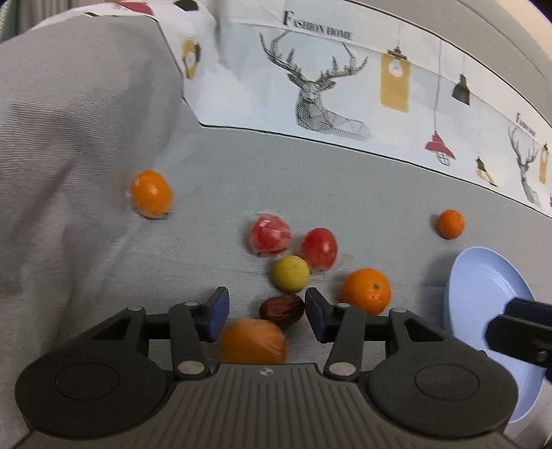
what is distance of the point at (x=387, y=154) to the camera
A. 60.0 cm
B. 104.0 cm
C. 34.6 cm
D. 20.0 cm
C. 34.6 cm
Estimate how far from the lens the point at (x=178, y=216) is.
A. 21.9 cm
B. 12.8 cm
A. 21.9 cm
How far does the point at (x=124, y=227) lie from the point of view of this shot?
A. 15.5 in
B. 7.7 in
B. 7.7 in
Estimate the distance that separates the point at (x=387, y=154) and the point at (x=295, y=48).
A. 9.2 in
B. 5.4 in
A. 9.2 in
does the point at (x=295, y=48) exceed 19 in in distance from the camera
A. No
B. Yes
A. No
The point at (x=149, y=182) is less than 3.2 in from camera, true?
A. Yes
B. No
B. No
